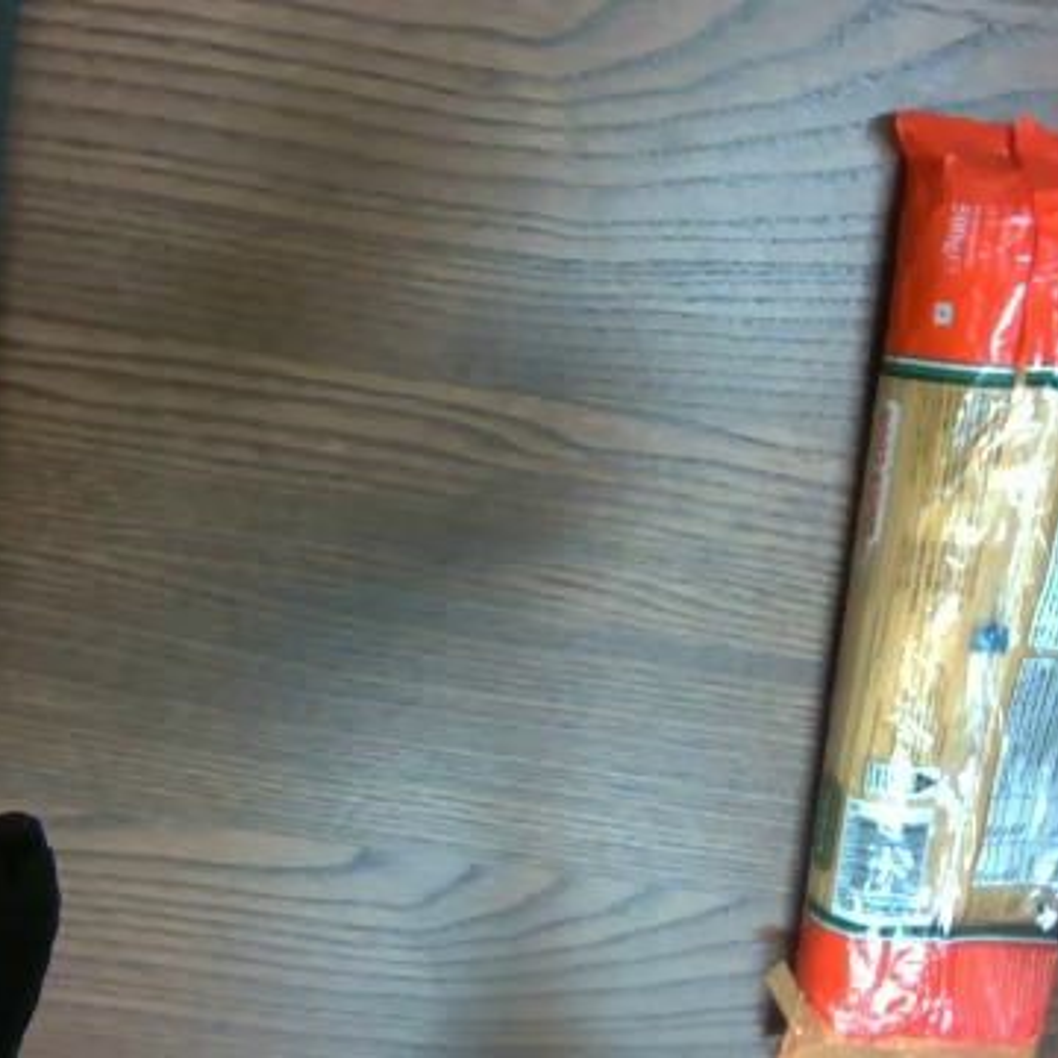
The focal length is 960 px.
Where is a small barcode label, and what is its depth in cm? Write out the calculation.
Position in the image: (889, 839)
Endpoints: (839, 862), (927, 862)
Apparent size = 927 - 839 = 88 px
True size: about 2.7 cm
Distance = focal length * true size / apparent size = 960 * 2.7 / 88 = 29.5 cm
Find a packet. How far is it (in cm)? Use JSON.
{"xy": [1012, 559], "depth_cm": 27.0}
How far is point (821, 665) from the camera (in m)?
0.311
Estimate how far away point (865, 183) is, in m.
0.272
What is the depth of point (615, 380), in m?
0.286
